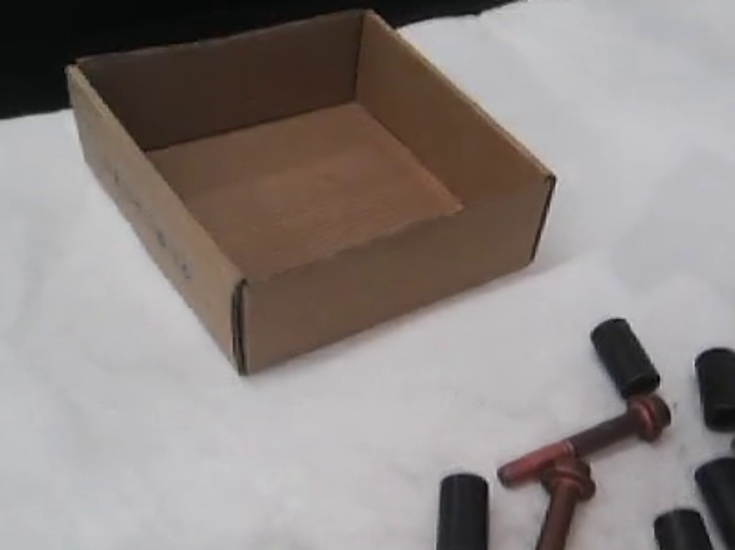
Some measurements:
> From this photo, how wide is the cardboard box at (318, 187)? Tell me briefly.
The real width of the cardboard box at (318, 187) is roughly 15.1 centimeters.
